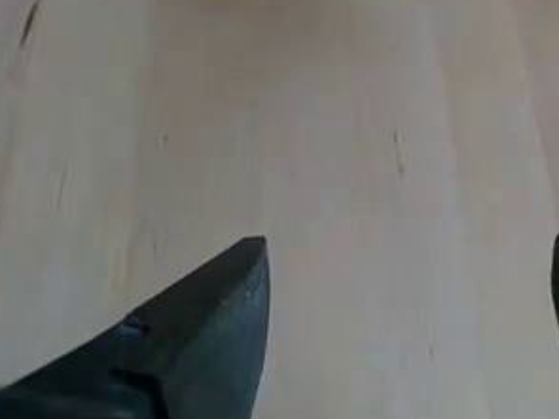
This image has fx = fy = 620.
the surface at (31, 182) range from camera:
25 centimetres.
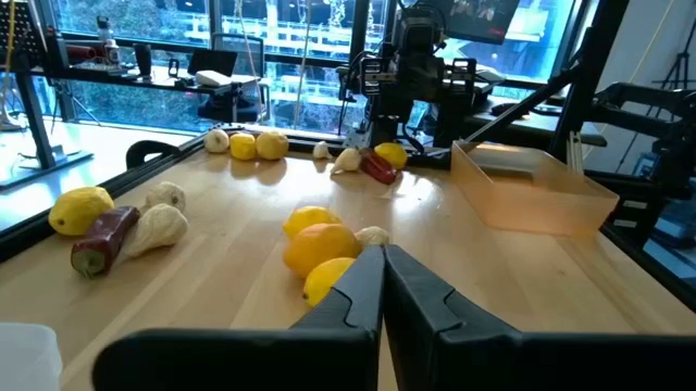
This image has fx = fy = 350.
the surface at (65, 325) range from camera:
28 centimetres.
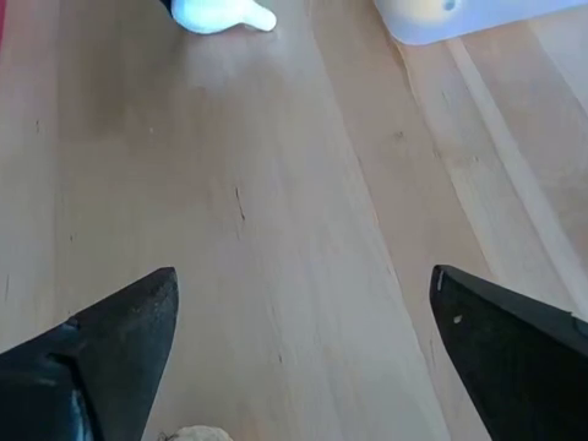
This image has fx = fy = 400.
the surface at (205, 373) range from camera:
20 centimetres.
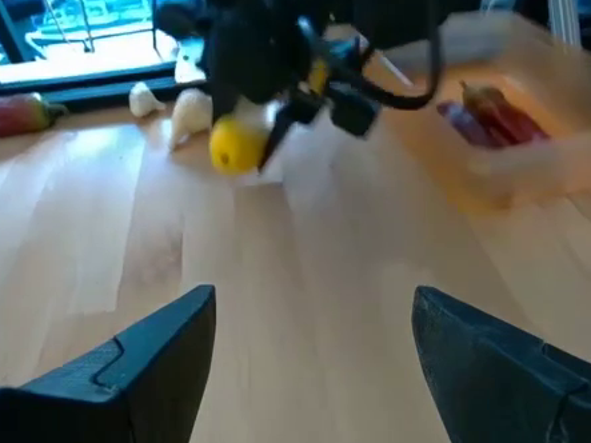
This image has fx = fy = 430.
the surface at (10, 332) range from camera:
30 centimetres.
